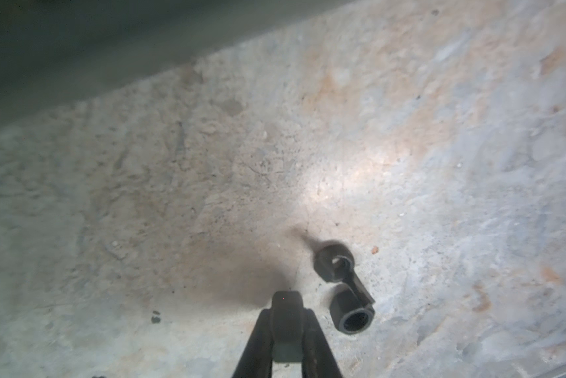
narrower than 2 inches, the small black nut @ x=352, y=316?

yes

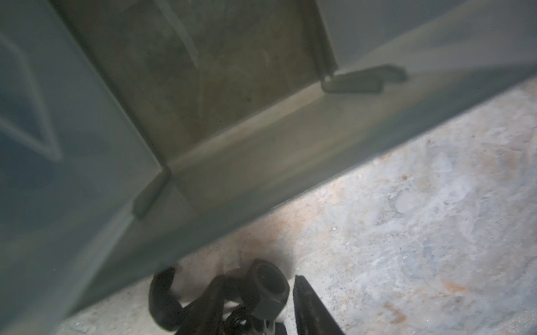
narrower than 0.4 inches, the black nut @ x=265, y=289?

no

